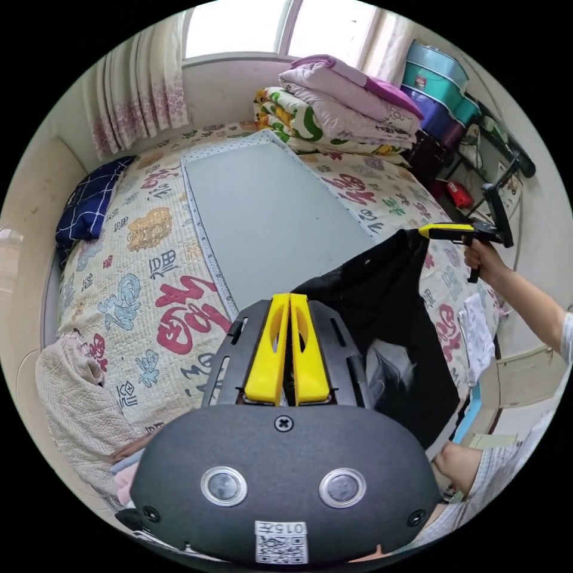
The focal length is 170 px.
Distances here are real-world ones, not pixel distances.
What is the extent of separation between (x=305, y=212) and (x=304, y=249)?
0.204m

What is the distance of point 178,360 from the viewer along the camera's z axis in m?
0.424

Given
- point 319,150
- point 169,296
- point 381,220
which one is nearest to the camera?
point 169,296

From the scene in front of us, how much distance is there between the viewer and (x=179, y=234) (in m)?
0.577

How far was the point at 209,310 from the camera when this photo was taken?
49.4 cm

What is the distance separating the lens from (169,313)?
469 millimetres

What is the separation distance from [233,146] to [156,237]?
2.832 feet

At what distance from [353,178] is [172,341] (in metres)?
1.259

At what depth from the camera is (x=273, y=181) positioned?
74.1 cm

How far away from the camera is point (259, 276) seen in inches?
21.64

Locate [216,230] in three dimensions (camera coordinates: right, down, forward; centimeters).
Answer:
(-28.0, -24.0, 59.6)

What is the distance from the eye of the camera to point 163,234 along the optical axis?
1.858 ft

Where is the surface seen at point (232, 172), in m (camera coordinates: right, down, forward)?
(-0.300, -0.646, 0.743)

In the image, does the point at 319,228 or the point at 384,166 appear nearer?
the point at 319,228

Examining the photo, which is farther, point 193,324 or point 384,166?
point 384,166

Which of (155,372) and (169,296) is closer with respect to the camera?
(155,372)

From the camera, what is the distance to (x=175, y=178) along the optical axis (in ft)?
2.337

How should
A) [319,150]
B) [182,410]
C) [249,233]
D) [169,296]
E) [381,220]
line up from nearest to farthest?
[182,410] → [169,296] → [249,233] → [381,220] → [319,150]

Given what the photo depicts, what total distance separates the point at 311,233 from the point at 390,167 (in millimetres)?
1254

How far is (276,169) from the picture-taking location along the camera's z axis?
786 mm

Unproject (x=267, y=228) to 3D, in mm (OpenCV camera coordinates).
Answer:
(-81, -249, 625)

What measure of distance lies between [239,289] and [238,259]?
114mm

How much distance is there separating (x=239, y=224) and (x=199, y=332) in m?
0.431
